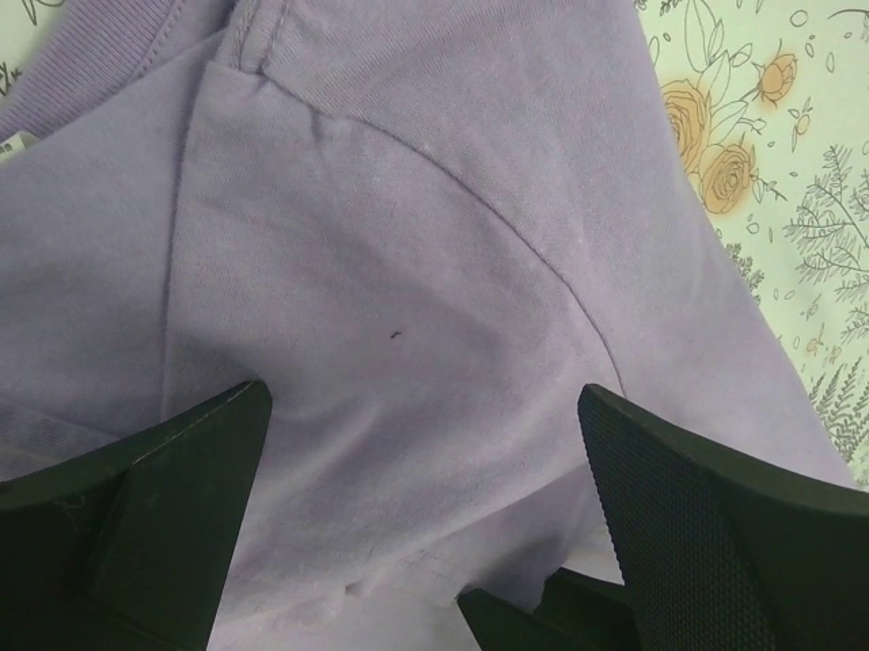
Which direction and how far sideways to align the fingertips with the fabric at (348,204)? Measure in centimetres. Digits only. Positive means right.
-1.9
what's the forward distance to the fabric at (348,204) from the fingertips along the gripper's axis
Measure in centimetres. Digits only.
3.4
